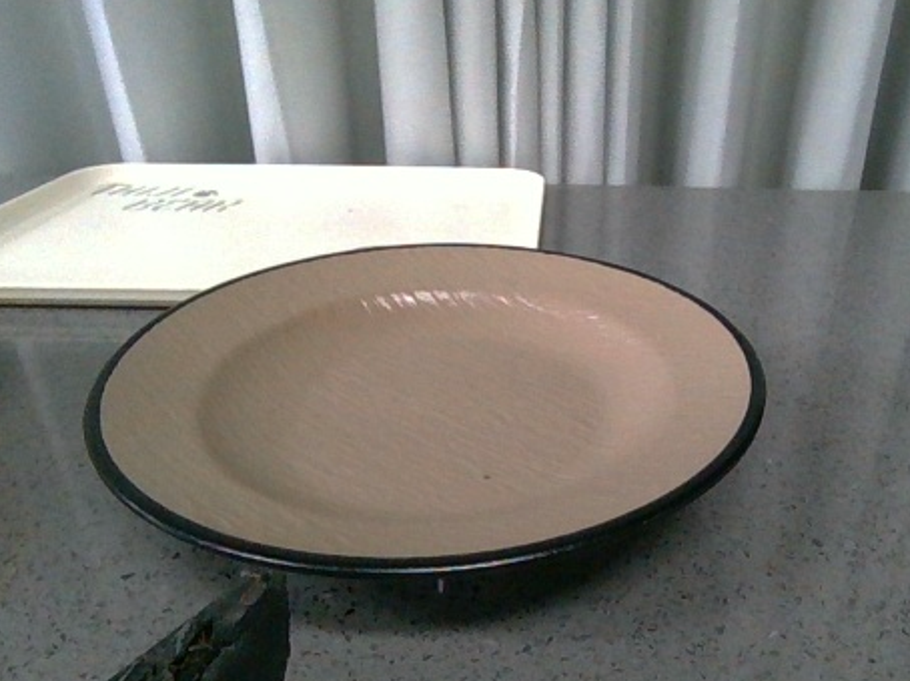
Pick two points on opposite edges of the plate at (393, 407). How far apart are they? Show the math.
Physical size ≈ 21.2 cm
Opposite edges: (84, 421), (761, 396)
Apparent size = √((761 − 84)² + (421 − 396)²) = 677 px
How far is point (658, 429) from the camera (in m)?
0.272
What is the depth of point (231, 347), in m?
0.306
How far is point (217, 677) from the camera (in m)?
0.080
